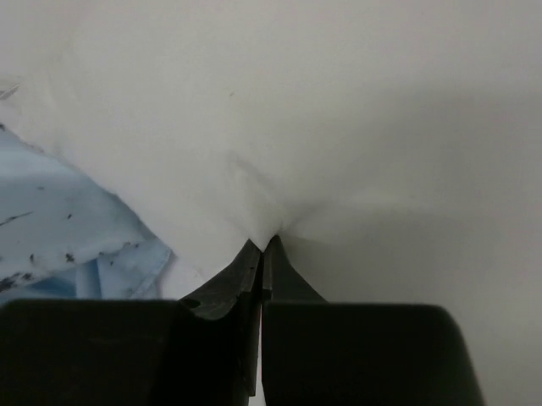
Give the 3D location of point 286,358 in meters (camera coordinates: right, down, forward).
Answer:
(0.001, 0.015, 0.031)

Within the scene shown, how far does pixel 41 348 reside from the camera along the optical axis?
3.1 cm

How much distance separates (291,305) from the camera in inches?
1.35

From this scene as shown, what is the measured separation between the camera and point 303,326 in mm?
32

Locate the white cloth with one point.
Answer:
(339,127)

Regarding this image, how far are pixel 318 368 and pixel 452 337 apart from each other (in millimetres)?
13

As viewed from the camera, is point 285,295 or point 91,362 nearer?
point 91,362

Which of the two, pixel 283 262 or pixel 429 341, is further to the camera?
pixel 283 262

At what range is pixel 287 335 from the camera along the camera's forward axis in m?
0.032

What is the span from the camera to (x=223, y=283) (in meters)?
0.090

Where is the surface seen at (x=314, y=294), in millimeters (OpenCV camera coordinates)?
(9, 23, 81)

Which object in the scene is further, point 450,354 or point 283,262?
point 283,262

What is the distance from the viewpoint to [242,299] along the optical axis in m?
0.080

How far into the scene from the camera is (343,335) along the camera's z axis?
3.2 cm

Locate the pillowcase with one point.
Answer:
(59, 228)

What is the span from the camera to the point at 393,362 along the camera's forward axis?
30 millimetres
